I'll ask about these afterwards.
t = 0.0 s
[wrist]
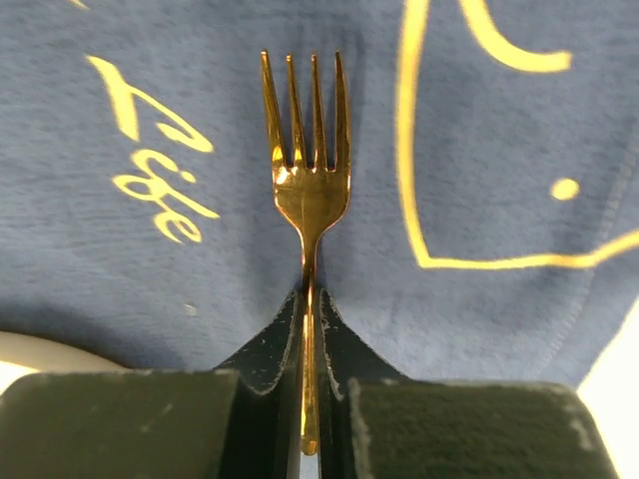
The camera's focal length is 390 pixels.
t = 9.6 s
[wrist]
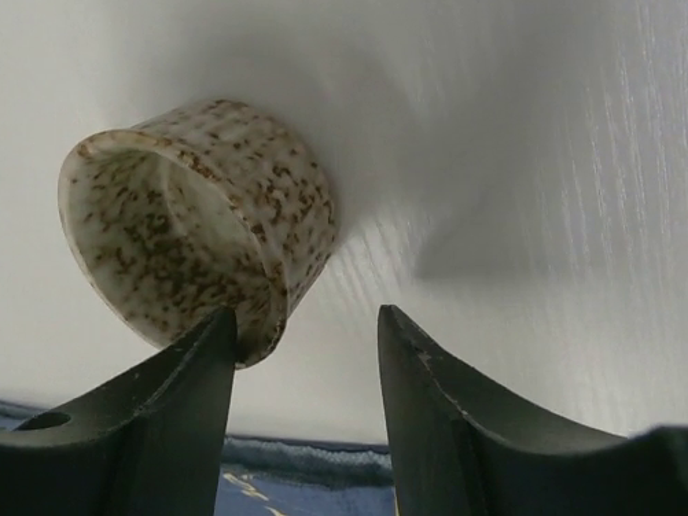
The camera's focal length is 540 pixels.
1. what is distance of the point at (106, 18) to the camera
The point at (106, 18) has a depth from the camera of 0.150 meters.
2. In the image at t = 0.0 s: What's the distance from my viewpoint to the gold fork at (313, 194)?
The depth of the gold fork at (313, 194) is 0.116 meters.
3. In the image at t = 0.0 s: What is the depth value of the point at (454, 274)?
Relative to the camera, the point at (454, 274) sits at a depth of 0.135 meters.
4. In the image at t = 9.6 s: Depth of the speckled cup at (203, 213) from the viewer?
The camera is separated from the speckled cup at (203, 213) by 0.159 meters.
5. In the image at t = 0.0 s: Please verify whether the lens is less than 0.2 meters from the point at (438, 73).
yes
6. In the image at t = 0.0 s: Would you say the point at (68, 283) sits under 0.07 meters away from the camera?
no
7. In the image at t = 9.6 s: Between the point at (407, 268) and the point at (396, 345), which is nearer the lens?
From the camera's viewpoint, the closer of the point at (396, 345) and the point at (407, 268) is the point at (396, 345).
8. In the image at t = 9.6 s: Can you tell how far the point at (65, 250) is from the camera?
The point at (65, 250) lies at roughly 0.225 meters from the camera.
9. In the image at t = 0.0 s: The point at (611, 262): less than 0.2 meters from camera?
yes
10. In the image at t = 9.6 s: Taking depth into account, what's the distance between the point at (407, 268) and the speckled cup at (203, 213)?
From the point at (407, 268) to the speckled cup at (203, 213) it is 0.062 meters.
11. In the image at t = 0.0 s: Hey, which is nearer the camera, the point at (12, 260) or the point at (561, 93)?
Between the point at (561, 93) and the point at (12, 260), the nearer to the camera turns out to be the point at (561, 93).
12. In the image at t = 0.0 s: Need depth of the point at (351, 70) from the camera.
The point at (351, 70) lies at roughly 0.094 meters from the camera.
